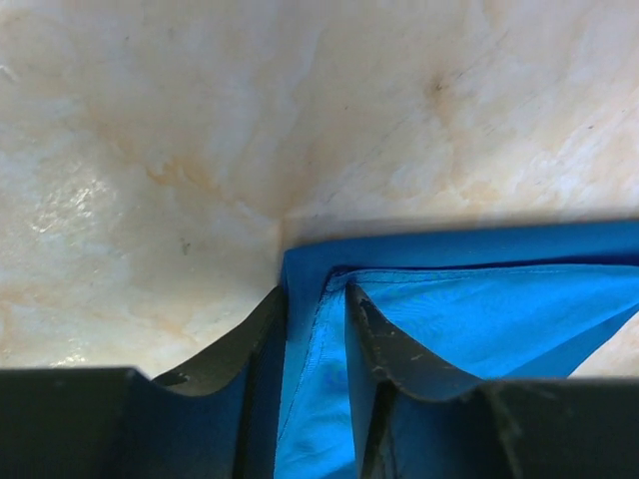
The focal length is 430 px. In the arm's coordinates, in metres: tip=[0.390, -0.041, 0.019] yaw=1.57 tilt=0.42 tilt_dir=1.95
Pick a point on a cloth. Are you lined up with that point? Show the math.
Cloth: at (511, 298)
Where the gripper would land: (313, 293)
Offset right in the picture: about 0.099 m
Offset up in the picture: about -0.042 m
Picture right, in the arm's axes = (cos(yaw), sin(yaw)) = (cos(1.57), sin(1.57)) = (0.001, 1.000)
Picture up, in the arm's axes = (-sin(yaw), cos(yaw)) = (-1.000, 0.001)
Move = offset right * picture right + offset up * picture up = 0.099 * (0.001, 1.000) + (-0.042) * (-1.000, 0.001) = (0.042, 0.099) m
Goal = tip + move = (0.390, -0.041) + (0.042, 0.099) = (0.432, 0.058) m
Length of the move = sqrt(0.042^2 + 0.099^2) = 0.108 m
Lined up (within 0.02 m)? 0.108 >= 0.02, so no
